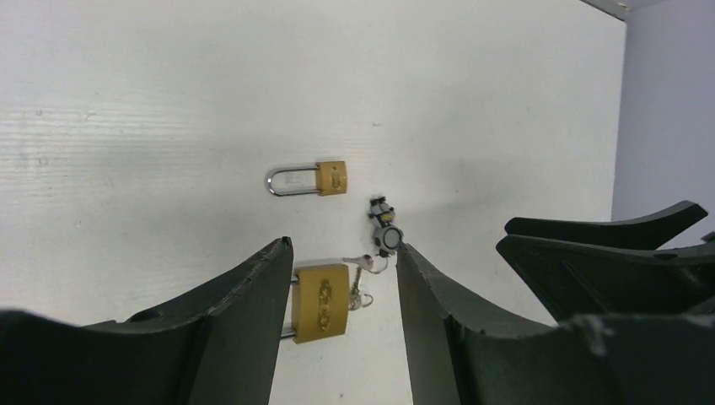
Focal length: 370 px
Q: The larger brass padlock seen at (321,301) is how far from the camera? (in m) No need to be exact. Just the number.
A: 0.33
Q: Say how far the tool tip is from the small brass padlock seen at (312,179). (in m) No need to be exact. Just the number.
A: 0.19
Q: Operator check: the larger brass padlock seen at (321,301) left or right of TCP?
A: left
